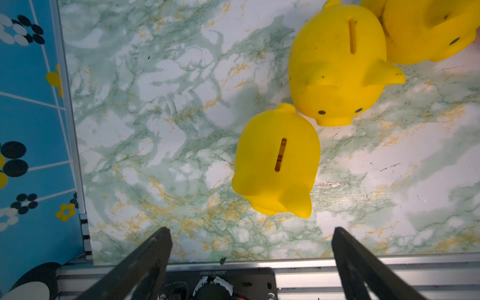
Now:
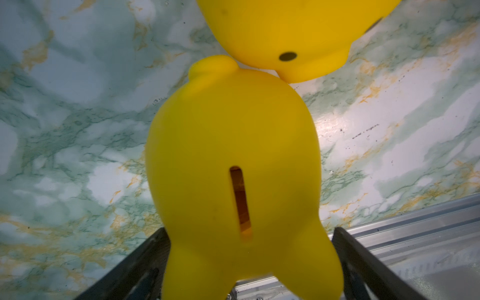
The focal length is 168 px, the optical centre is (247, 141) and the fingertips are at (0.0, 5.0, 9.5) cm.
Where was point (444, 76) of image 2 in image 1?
[447, 136]
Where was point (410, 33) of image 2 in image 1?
[413, 107]
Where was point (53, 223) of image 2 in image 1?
[178, 194]
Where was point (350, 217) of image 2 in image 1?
[385, 244]
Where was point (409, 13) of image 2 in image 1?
[410, 97]
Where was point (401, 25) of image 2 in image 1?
[406, 103]
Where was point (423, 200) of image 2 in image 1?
[460, 243]
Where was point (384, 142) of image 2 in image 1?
[407, 178]
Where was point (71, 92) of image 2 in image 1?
[218, 120]
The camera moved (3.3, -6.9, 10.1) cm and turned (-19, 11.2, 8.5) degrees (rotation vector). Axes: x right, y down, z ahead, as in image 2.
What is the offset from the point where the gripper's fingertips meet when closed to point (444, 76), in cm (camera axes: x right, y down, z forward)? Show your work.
Match in image 1: (447, 136)
Lens distortion: small
Without the rotation = (447, 136) rotated by (19, -11.2, -8.5) degrees = (388, 59)
Parallax in x = 388 - 444 = -56 px
Pixels from centre = 388 - 247 = 141 px
Depth = (focal length · move right - pixels from centre · move ahead) / parallax = (168 · 3.3 - 141 · 10.1) / (-56) = (554.4 - 1424.1) / (-56) = -869.7 / (-56) = 15.5 cm
Right of the camera ≈ 18.2 cm
Down from the camera ≈ -5.6 cm
Offset = (right, down, depth) - fingertips = (18.2, -5.6, 15.5) - (0.0, 5.0, 9.5) = (18.2, -10.6, 6.0) cm
Would closing now pinch that exact spot? no
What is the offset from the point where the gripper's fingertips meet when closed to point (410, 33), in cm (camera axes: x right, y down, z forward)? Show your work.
Match in image 1: (413, 107)
Lens distortion: small
Without the rotation = (413, 107) rotated by (19, -11.2, -8.5) degrees = (366, 31)
Parallax in x = 366 - 410 = -44 px
Pixels from centre = 366 - 247 = 119 px
Depth = (focal length · move right - pixels from centre · move ahead) / parallax = (168 · 3.3 - 119 · 10.1) / (-44) = (554.4 - 1201.9) / (-44) = -647.5 / (-44) = 14.7 cm
Right of the camera ≈ 14.3 cm
Down from the camera ≈ -8.9 cm
Offset = (right, down, depth) - fingertips = (14.3, -8.9, 14.7) - (0.0, 5.0, 9.5) = (14.3, -13.9, 5.2) cm
Would closing now pinch that exact spot? no
